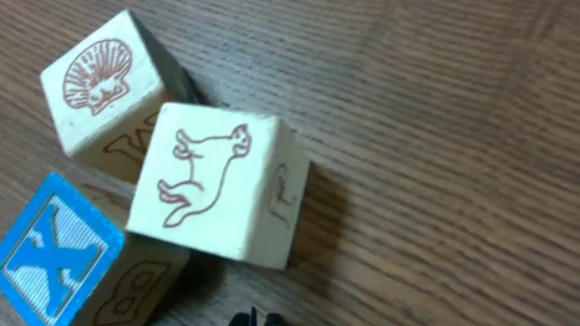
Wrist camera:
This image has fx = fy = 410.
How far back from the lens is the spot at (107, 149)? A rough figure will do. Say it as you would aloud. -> ninety-nine millimetres
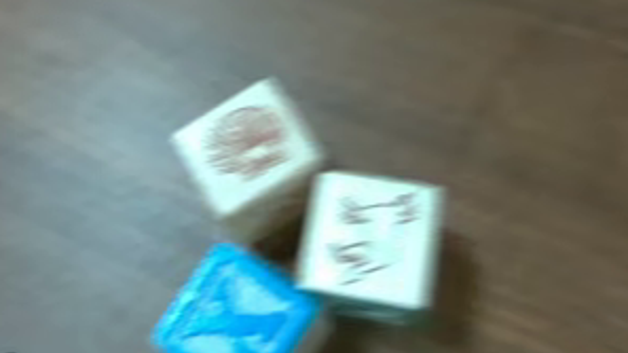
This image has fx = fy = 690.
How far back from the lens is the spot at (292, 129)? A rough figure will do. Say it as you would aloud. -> one hundred seventy-eight millimetres
